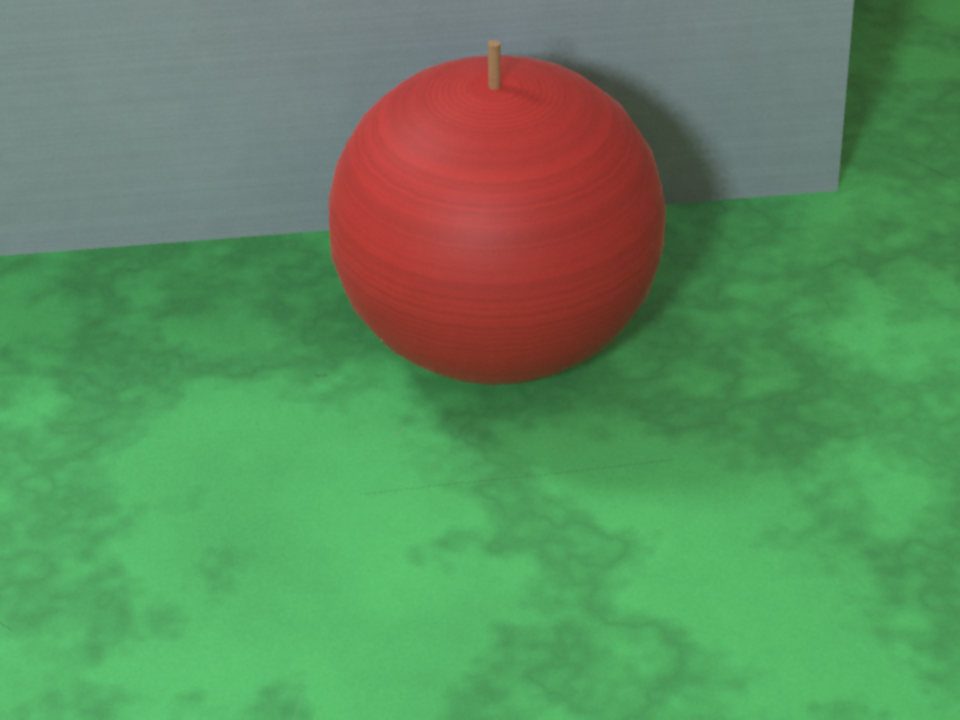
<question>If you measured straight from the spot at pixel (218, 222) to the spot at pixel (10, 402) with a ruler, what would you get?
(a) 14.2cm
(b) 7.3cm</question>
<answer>b</answer>
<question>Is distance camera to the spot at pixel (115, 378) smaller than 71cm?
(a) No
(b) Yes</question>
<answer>b</answer>
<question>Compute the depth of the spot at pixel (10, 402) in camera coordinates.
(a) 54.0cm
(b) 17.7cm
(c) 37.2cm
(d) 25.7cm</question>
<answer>a</answer>
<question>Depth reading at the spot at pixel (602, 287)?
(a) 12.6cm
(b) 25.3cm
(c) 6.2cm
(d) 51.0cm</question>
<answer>d</answer>
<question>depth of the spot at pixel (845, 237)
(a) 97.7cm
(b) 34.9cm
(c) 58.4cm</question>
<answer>c</answer>
